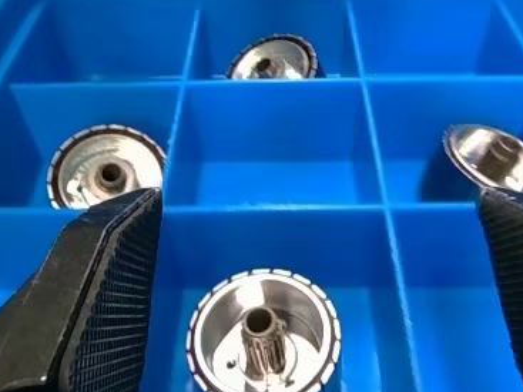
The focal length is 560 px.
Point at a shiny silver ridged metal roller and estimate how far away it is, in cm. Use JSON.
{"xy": [264, 335], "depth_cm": 12.0}
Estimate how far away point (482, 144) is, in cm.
15.8
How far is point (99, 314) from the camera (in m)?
0.069
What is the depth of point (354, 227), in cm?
13.7
